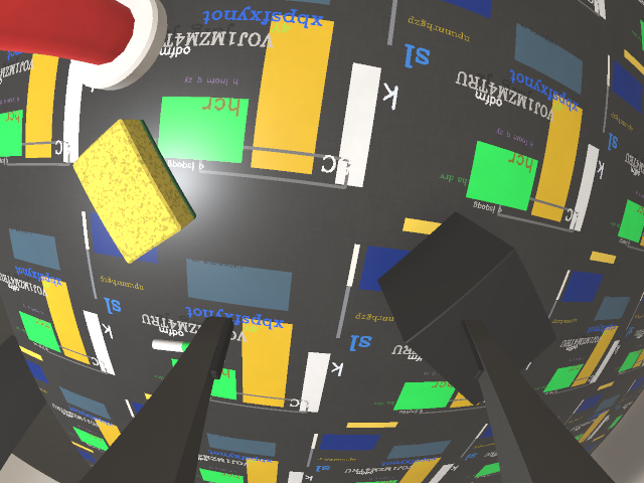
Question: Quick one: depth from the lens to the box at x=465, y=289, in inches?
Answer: about 6.5 in

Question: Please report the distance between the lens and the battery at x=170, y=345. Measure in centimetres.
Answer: about 26.1 cm

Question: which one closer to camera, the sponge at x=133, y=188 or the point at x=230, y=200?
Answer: the sponge at x=133, y=188

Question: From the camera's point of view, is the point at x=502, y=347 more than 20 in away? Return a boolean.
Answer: false

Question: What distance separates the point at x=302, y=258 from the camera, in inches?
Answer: about 9.6 in

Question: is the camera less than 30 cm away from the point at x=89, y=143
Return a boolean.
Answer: true

